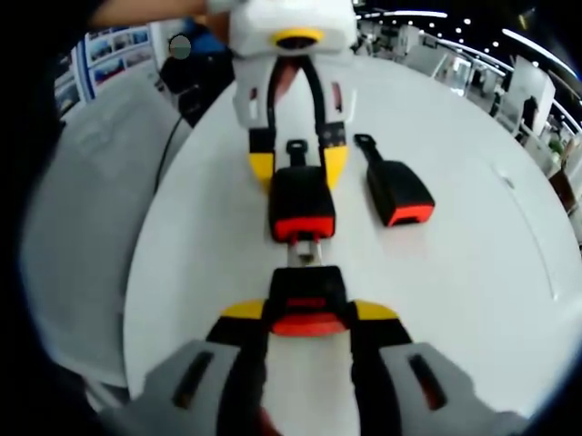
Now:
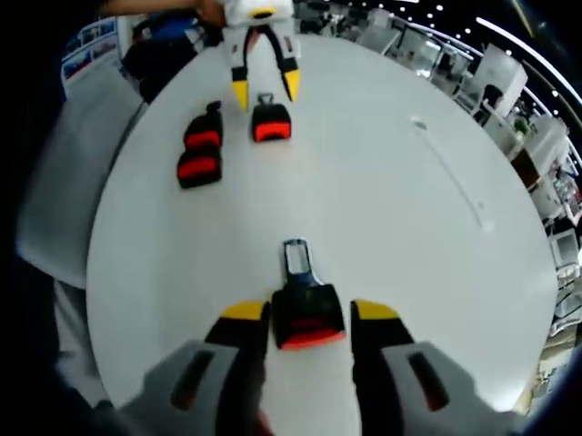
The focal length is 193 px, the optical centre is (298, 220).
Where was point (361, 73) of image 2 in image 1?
[436, 108]
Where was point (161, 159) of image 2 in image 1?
[231, 232]
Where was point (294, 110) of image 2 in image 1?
hidden
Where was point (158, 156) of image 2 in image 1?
[225, 225]
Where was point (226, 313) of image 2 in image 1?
on the gripper
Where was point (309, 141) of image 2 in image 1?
[439, 225]
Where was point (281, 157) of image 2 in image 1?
[418, 254]
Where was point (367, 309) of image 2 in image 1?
on the gripper
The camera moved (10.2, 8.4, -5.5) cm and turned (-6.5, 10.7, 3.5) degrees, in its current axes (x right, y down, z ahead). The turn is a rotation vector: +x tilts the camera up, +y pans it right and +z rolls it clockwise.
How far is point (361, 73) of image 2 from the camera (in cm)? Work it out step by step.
Match in image 1: (436, 108)
Lens distortion: too large to triangulate
Estimated depth: about 46.3 cm
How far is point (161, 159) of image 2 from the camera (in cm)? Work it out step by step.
Match in image 1: (231, 232)
Lens distortion: too large to triangulate
Estimated depth: about 21.3 cm
